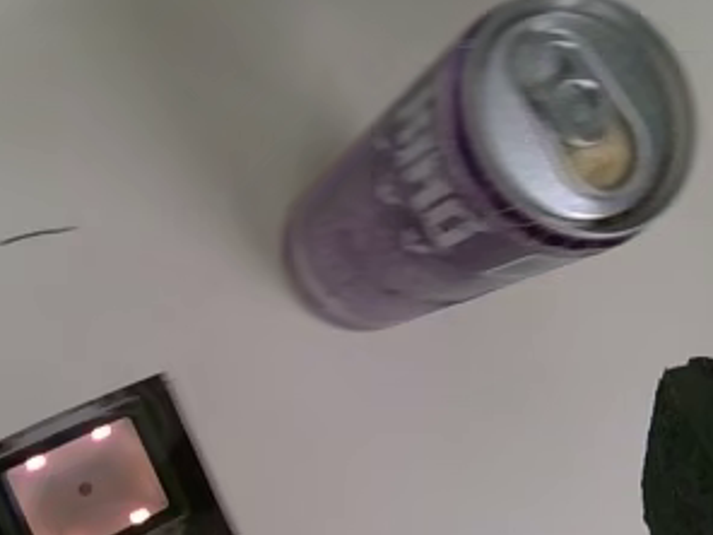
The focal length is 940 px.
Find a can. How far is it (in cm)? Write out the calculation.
Position in the image: (432, 191)
Edges: (405, 93), (574, 262)
Size in the image = √((574 − 405)² + (262 − 93)²) = 239 px
True size ≈ 5.6 cm
Depth = focal length × true size / size in the image = 940 × 5.6 / 239 = 22.0 cm
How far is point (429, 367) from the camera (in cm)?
34.0
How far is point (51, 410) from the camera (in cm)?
29.5
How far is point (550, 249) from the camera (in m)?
0.201
